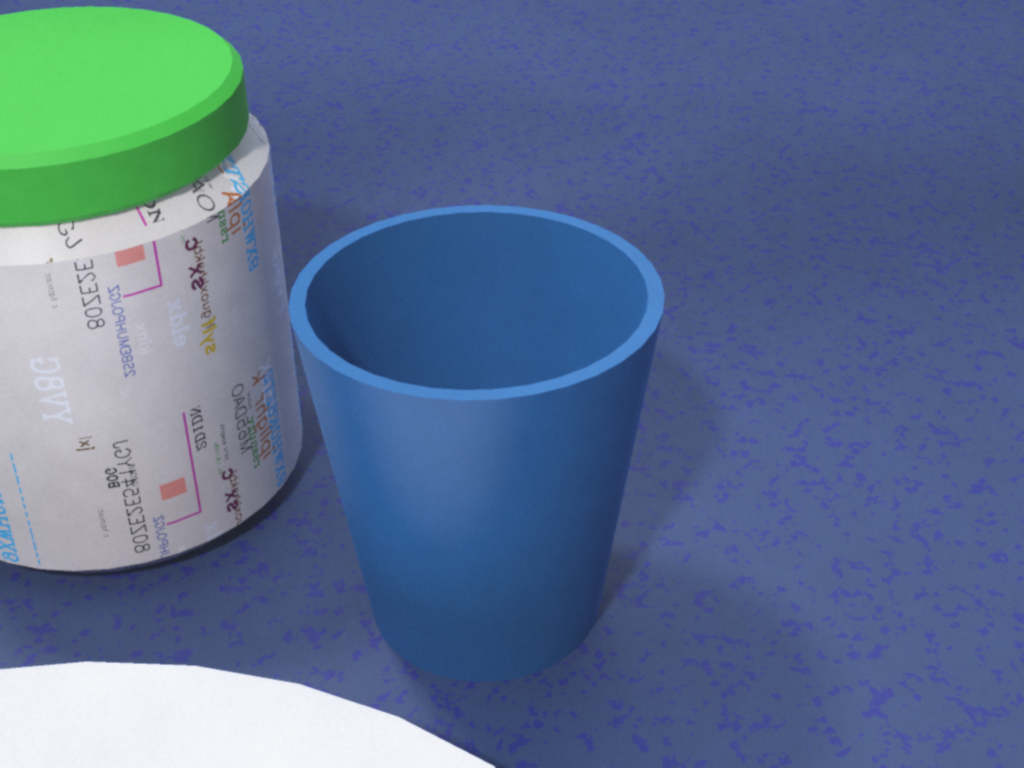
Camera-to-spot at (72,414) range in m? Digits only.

0.292

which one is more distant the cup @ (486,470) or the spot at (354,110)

spot at (354,110)

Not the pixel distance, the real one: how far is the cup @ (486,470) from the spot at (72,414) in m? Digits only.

0.092

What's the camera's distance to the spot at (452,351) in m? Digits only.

0.310

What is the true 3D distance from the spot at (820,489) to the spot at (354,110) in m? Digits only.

0.256

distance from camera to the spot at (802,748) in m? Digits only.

0.280

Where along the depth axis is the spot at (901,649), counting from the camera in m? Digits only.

0.301

